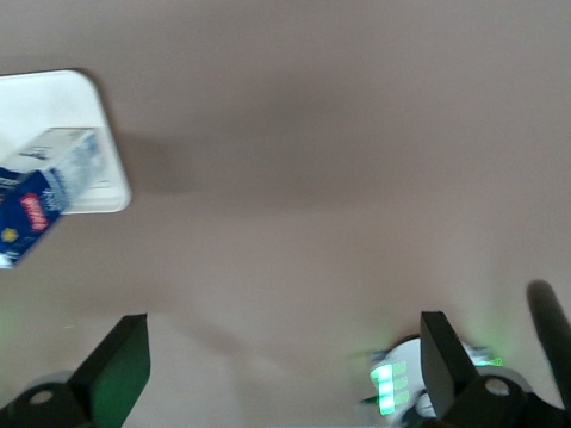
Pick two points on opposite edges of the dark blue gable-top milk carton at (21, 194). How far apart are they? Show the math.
Real size ≈ 9.3 cm
Opposite edges: (0, 166), (48, 229)
Size in the image = √((48 − 0)² + (229 − 166)²) = 79 px
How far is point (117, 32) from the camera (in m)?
0.583
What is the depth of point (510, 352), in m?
0.743
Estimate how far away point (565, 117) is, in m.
0.561
